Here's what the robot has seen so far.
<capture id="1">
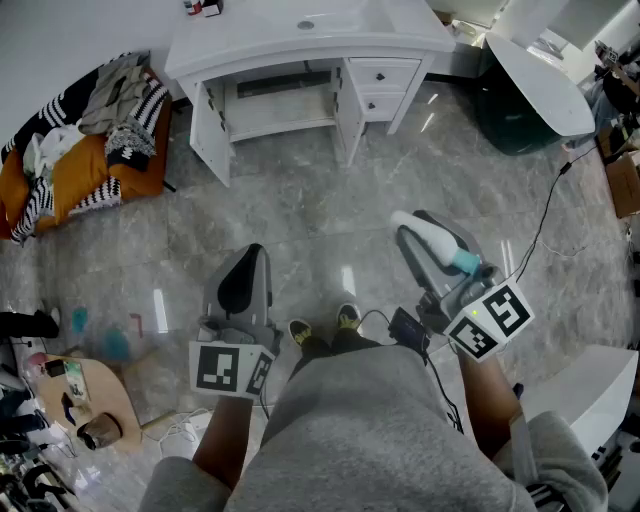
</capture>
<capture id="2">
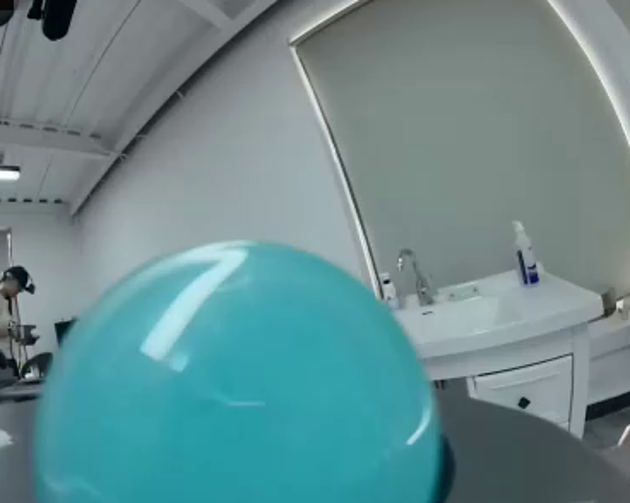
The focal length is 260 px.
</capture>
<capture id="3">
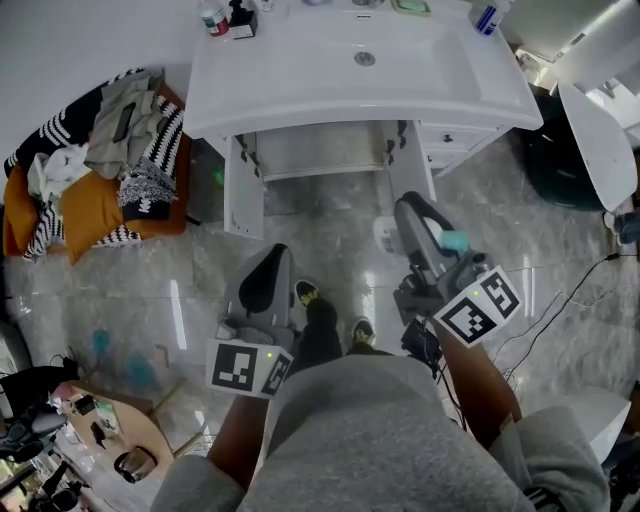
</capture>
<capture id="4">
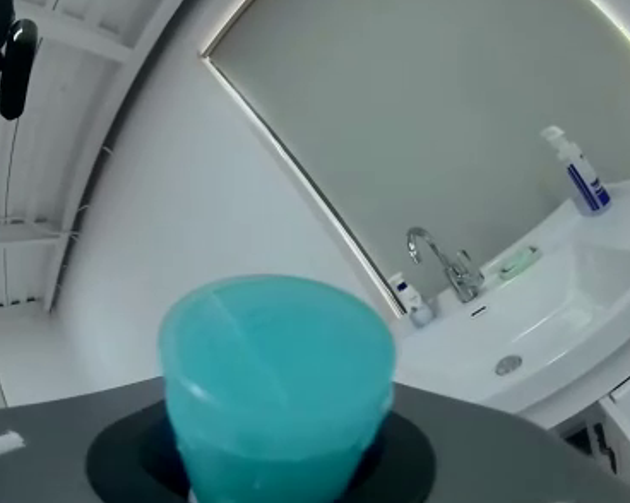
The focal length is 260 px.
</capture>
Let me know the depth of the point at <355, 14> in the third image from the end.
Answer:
Maybe 4.0 ft.
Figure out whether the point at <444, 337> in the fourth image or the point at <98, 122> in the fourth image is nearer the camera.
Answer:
The point at <444, 337> in the fourth image sits closer.
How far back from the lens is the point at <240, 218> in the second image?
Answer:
It's about 5.1 ft away.
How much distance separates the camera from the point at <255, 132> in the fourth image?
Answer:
Looks like 3.2 ft.
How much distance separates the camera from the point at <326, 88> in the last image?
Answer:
It's 3.2 ft away.
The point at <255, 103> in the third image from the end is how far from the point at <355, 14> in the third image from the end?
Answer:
Straight line: 2.7 ft.
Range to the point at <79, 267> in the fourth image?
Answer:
It's roughly 6.0 ft from the lens.
